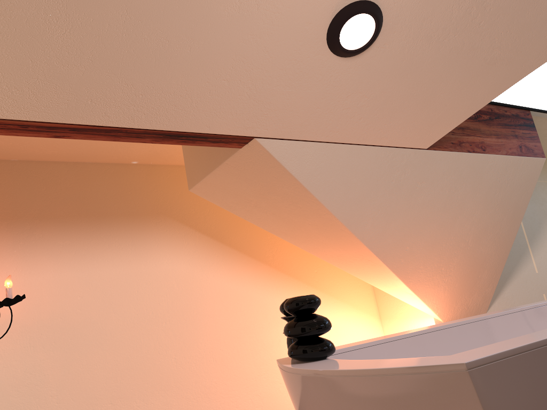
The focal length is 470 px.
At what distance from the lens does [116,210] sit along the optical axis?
9.84 ft

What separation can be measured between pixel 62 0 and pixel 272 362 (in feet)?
8.41

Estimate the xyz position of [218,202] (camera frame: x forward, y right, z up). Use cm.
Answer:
(270, -31, 12)

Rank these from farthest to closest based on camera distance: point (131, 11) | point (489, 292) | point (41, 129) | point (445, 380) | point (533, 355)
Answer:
1. point (489, 292)
2. point (41, 129)
3. point (131, 11)
4. point (533, 355)
5. point (445, 380)

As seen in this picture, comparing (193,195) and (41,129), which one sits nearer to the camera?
(41,129)

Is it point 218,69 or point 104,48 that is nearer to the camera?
point 104,48

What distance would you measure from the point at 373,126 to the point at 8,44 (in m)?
1.55

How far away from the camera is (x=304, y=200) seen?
94.1 inches

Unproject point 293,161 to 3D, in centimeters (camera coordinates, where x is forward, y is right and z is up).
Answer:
(218, 9, 29)

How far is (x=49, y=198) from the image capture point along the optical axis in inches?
111

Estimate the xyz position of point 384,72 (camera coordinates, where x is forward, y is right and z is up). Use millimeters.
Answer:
(2065, 484, 659)

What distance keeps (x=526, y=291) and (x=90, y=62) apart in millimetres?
3872

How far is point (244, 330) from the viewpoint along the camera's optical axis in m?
3.22

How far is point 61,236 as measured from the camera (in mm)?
2788

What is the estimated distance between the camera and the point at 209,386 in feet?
9.89

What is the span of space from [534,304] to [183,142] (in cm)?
193

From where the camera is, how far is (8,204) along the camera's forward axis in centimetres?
269

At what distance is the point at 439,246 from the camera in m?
3.02

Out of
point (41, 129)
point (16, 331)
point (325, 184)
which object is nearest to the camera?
point (41, 129)

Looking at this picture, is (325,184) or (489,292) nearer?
(325,184)

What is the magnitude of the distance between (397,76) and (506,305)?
2.55 m

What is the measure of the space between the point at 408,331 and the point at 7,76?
5.66 feet

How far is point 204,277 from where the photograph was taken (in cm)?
317
